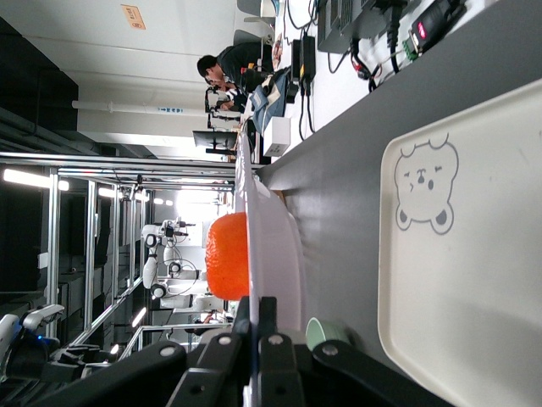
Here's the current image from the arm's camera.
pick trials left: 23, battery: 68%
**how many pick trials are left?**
23 trials

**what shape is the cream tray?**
rectangular with rounded corners

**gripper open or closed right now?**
It's nearly closed, with only a narrow gap between the jaws.

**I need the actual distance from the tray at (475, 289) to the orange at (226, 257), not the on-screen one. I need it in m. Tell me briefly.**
0.218 metres or so.

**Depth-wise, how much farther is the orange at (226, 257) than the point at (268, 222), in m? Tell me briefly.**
Roughly 0.033 metres farther from the camera.

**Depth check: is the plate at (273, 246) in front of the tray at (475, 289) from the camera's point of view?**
yes

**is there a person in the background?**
yes, one is visible

